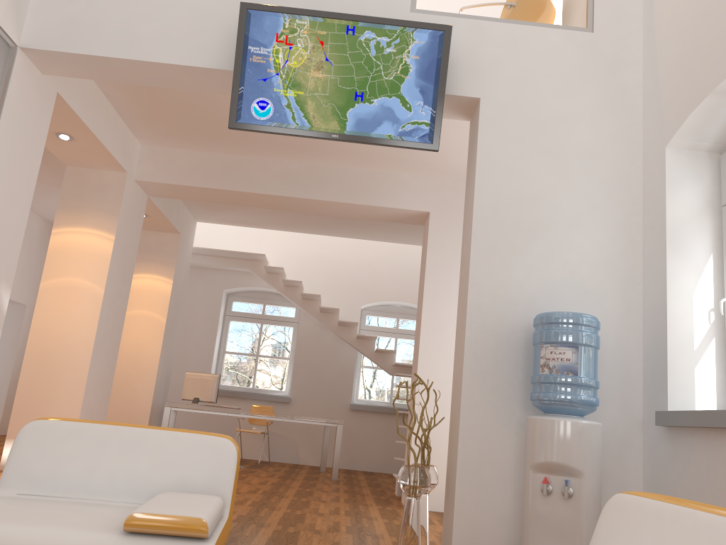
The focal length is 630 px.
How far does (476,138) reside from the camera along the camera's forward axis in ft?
14.1

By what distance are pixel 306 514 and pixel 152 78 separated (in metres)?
3.53

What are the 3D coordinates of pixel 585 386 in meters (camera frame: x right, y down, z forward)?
(1.22, 0.63, 3.46)

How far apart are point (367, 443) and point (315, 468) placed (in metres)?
0.93

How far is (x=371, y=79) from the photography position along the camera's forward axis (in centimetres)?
411

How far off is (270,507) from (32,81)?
3734mm

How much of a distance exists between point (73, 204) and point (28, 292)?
4346mm

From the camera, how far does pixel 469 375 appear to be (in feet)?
12.7

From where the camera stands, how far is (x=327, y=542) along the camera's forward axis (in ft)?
13.2

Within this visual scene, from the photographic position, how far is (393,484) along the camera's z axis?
27.0 feet

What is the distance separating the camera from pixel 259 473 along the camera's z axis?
25.7 ft

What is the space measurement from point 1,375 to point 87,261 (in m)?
4.73

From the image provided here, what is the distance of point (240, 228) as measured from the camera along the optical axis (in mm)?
10650

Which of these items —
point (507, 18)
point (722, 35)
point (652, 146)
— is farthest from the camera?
point (507, 18)

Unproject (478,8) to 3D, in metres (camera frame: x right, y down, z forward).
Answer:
(0.83, -1.87, 4.48)

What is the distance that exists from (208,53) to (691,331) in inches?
140

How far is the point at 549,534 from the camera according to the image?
333 centimetres

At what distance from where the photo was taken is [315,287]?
1047 centimetres

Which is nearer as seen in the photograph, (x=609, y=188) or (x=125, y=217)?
(x=609, y=188)

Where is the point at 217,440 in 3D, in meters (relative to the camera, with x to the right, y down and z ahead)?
(-0.62, 0.72, 2.69)

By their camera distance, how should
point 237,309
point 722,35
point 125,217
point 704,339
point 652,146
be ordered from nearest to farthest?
point 722,35, point 704,339, point 652,146, point 125,217, point 237,309

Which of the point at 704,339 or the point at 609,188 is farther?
the point at 609,188

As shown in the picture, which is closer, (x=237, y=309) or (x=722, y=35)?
(x=722, y=35)
